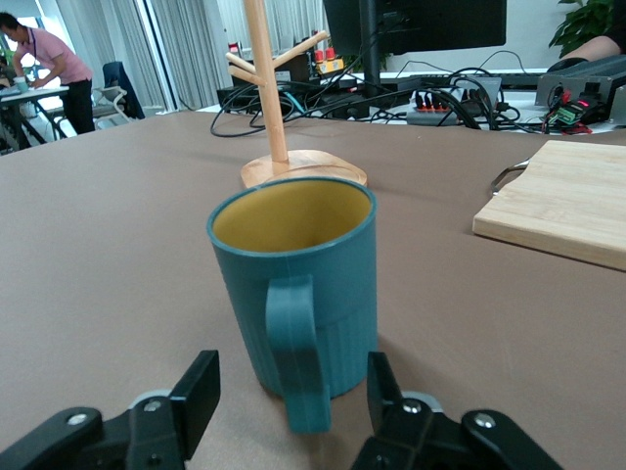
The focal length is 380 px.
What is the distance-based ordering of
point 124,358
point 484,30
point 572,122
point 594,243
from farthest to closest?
point 484,30 > point 572,122 > point 594,243 > point 124,358

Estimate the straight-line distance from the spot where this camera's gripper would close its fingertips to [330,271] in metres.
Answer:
0.052

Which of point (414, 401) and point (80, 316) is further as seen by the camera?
point (80, 316)

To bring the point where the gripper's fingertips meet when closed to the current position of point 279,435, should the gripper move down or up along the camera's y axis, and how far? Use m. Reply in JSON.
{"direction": "down", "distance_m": 0.034}

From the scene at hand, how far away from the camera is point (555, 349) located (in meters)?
0.211

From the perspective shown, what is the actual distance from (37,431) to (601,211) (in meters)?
0.373

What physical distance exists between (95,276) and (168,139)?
55.2 centimetres

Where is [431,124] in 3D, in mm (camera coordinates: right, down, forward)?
(209, -207, 683)

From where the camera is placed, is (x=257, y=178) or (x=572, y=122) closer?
(x=257, y=178)

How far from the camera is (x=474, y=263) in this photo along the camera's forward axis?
0.290 m

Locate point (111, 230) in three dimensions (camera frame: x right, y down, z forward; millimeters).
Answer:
(-232, -10, 427)

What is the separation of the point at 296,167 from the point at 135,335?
12.06 inches

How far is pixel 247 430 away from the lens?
191 millimetres

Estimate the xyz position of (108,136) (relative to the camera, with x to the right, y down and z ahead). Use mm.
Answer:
(-511, -252, 925)

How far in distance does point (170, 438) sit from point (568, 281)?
0.269 m

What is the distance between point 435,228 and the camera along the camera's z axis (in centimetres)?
34.4

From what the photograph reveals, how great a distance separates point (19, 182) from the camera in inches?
25.71

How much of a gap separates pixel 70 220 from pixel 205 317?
30.9 cm

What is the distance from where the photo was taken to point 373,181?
46.0 centimetres

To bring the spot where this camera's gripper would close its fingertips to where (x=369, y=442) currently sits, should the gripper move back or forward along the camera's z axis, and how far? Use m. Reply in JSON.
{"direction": "back", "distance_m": 0.074}

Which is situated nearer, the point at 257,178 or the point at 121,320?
the point at 121,320

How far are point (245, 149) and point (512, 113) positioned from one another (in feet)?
1.594

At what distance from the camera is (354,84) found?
3.029 feet

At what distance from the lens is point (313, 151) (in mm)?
563

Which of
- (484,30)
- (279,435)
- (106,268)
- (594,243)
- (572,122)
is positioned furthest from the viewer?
(484,30)

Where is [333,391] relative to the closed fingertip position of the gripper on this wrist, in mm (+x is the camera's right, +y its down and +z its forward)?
(19, 16, 32)

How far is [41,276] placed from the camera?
0.352m
